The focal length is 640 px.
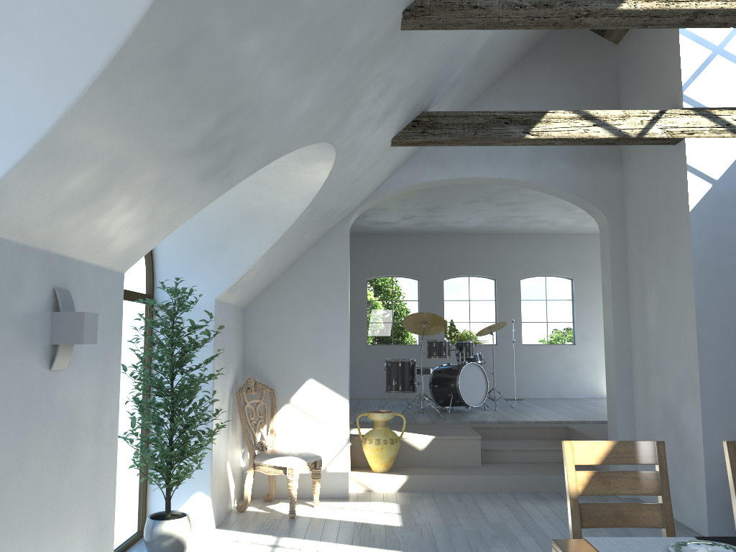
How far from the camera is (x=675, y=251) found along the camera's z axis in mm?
5266

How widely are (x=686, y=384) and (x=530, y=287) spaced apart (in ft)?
21.3

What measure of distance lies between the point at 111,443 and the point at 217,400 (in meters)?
1.61

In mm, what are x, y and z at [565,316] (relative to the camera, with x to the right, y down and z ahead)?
(3551, 731, 11472)

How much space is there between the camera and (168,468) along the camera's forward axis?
164 inches

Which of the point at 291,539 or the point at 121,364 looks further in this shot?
the point at 291,539

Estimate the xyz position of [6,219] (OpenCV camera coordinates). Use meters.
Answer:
(-1.19, -0.19, 2.10)

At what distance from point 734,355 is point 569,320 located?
6.60 meters

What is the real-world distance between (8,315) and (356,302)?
30.5 feet

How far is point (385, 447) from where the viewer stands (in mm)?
6380

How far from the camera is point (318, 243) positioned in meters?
6.32

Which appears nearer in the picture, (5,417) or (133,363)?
(5,417)

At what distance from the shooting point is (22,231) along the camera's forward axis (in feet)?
7.31

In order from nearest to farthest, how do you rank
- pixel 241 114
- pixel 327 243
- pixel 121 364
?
1. pixel 241 114
2. pixel 121 364
3. pixel 327 243

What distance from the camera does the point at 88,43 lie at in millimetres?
1832

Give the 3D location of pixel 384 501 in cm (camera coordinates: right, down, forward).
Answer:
(15, 210, 594)

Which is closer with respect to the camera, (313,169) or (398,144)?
(313,169)

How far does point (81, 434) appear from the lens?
2.75 m

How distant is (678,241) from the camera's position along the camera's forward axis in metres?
5.23

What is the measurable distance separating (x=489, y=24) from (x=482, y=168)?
10.3 ft

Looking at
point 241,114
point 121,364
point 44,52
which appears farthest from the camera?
point 121,364

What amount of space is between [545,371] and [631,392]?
17.0 ft

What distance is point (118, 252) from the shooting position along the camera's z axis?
2.97 metres
